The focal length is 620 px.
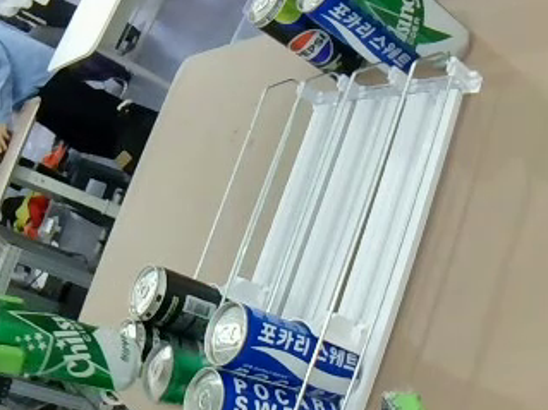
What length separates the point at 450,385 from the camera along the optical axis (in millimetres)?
461

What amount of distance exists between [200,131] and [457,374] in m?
0.626

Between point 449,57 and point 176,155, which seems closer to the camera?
point 449,57

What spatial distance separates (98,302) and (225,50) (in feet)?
1.577

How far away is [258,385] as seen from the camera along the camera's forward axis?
1.520 ft

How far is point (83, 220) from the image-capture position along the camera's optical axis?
377.4 cm

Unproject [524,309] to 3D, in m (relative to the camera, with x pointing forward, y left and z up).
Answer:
(0.437, -0.187, -0.075)

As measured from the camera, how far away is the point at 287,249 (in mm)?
672

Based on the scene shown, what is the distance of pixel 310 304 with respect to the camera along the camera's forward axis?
2.009ft

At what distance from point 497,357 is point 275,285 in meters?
0.278

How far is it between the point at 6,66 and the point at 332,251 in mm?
2018

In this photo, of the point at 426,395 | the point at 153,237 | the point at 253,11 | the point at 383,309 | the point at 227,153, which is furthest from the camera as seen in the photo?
the point at 153,237

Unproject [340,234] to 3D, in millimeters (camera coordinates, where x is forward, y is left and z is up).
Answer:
(618, -66, -28)

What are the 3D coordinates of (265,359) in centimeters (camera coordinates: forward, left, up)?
(46.0, 0.6, -11.6)

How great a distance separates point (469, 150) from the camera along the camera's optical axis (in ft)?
1.771

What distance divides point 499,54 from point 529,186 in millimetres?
148

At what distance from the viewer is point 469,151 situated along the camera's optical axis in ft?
1.771

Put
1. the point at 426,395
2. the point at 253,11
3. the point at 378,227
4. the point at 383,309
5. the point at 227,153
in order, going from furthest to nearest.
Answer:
1. the point at 227,153
2. the point at 253,11
3. the point at 378,227
4. the point at 383,309
5. the point at 426,395

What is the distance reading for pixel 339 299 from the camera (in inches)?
23.04

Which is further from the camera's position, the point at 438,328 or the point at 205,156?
the point at 205,156

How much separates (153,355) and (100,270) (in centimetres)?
58.1

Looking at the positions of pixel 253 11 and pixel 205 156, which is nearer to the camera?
pixel 253 11

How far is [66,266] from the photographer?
8.534 feet
